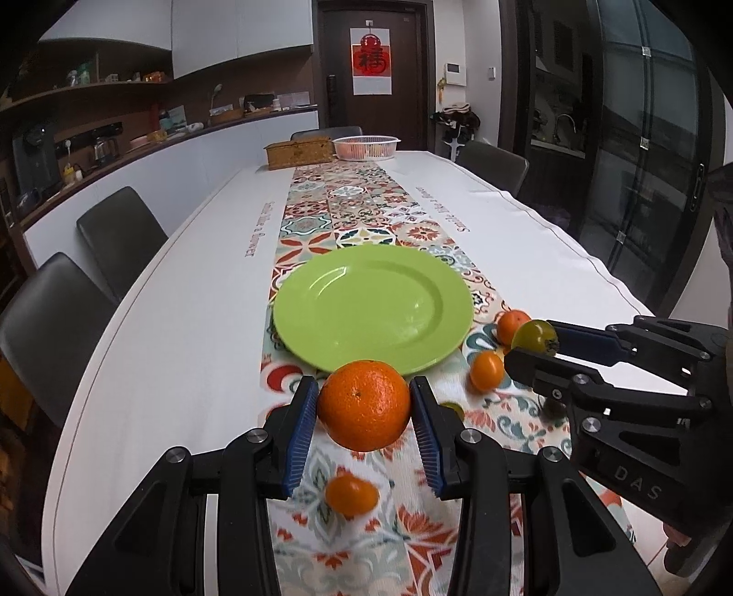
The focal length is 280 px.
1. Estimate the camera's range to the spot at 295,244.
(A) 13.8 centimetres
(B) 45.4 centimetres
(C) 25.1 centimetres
(B)
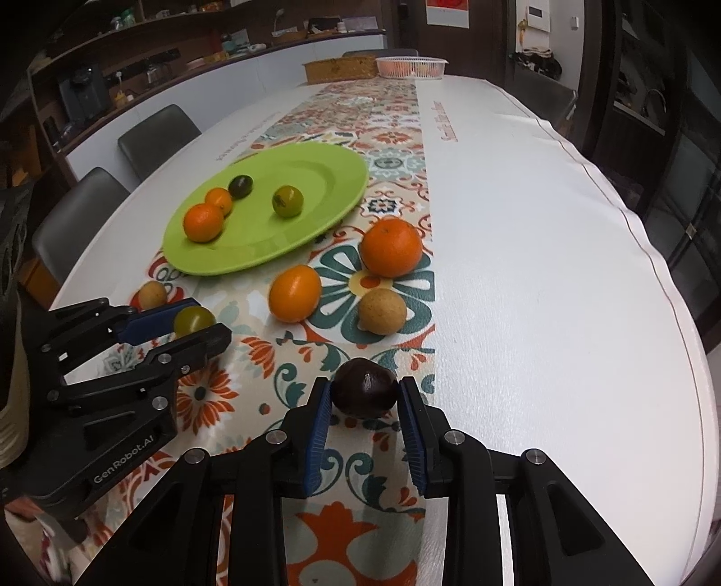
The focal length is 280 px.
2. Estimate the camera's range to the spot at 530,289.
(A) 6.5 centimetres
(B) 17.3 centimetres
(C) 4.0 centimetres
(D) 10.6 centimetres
(B)
